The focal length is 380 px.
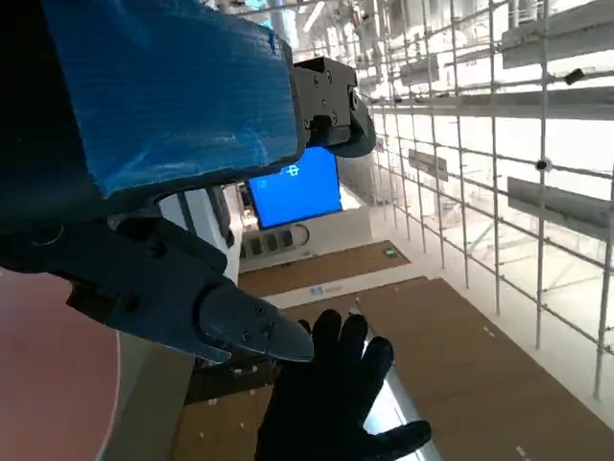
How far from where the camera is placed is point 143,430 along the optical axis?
216.4 centimetres

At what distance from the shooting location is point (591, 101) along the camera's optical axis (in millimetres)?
2343

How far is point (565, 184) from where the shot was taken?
276.3 cm

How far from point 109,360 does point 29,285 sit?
0.291 ft

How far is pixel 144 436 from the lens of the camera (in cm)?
214.4

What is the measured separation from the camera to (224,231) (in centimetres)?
131.2

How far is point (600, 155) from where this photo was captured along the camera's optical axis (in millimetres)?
2455

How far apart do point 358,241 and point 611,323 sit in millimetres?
2759

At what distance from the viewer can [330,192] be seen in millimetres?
1457

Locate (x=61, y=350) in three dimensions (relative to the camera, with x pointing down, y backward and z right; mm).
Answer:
(96, -306, -200)

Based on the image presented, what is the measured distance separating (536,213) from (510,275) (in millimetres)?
673

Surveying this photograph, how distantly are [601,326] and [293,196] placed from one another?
255.6 centimetres

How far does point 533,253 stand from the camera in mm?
3242

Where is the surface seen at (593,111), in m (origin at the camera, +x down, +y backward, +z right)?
(-0.760, -2.340, 1.807)

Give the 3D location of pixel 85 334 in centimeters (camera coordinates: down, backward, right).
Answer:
(8.6, -31.7, -18.7)

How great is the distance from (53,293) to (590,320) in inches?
133.30

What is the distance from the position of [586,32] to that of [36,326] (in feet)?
9.794

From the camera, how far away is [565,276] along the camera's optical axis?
2960 mm
